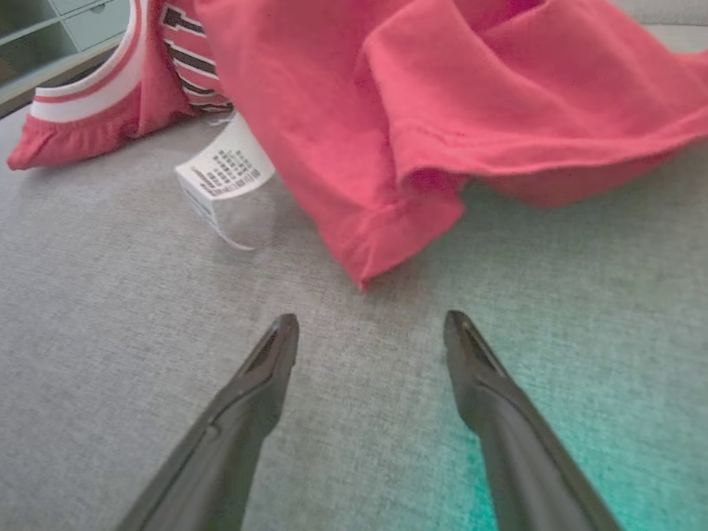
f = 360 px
**Question:** Estimate the camera's range to the white care label near (224,165). A rough figure will do.
**Answer:** Approx. 137 millimeters.

**Question:** the depth at the surface at (122,74)? A rough figure will do.
**Answer:** Approx. 215 millimeters.

**Question:** Of the two, the surface at (350,32) and the surface at (552,379), which is closest to the camera?
**Answer:** The surface at (552,379).

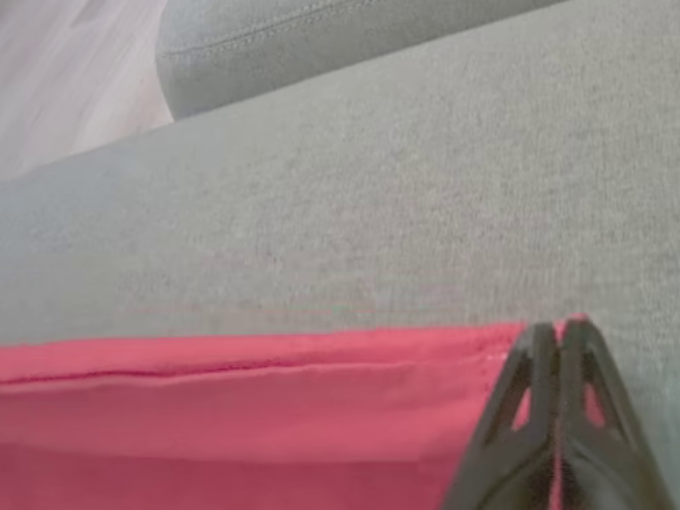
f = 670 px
**Question:** Estimate the camera's range to the surface at (414,27). A rough figure will do.
**Answer:** Approx. 458 millimeters.

**Question:** the depth at the surface at (74,34)? A rough figure will do.
**Answer:** Approx. 1817 millimeters.

**Question:** Of the two, the surface at (64,238) and the surface at (657,33), which is closest to the camera?
**Answer:** The surface at (657,33).

